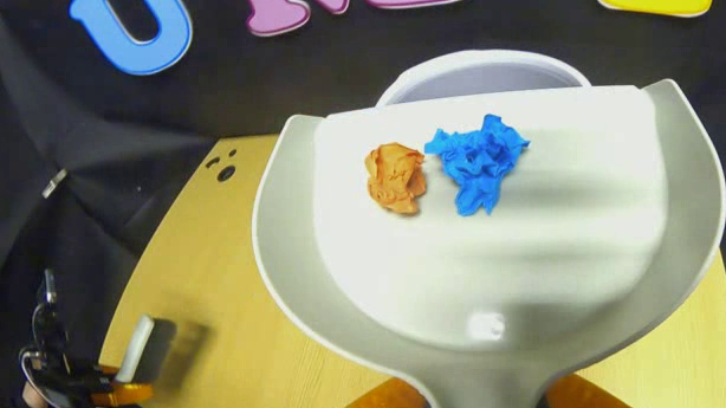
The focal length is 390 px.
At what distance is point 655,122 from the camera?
0.434 ft

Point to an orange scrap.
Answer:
(395, 176)

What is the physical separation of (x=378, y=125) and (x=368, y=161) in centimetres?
2.6

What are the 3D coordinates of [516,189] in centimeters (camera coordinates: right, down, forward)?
(6.6, -0.7, 15.5)

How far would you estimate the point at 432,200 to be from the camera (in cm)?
16.9

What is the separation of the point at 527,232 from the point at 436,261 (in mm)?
42

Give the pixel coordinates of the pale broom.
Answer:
(141,345)

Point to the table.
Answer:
(246, 356)

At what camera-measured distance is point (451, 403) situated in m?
0.102

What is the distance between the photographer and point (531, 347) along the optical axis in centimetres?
12.6

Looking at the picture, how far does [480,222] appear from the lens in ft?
0.513

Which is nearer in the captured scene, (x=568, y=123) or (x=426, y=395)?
(x=426, y=395)

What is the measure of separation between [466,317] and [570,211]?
68 millimetres

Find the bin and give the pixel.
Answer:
(484, 77)

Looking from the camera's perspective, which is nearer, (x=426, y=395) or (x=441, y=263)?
(x=426, y=395)

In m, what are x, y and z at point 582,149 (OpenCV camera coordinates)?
(0.097, -0.028, 0.147)

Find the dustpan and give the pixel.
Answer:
[552,259]

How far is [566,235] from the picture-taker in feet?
0.456

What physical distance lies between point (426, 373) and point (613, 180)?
0.120 metres

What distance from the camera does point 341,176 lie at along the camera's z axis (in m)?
0.193

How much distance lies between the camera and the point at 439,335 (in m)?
0.144

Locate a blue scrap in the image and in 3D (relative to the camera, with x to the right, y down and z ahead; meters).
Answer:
(475, 162), at (0.049, -0.021, 0.160)
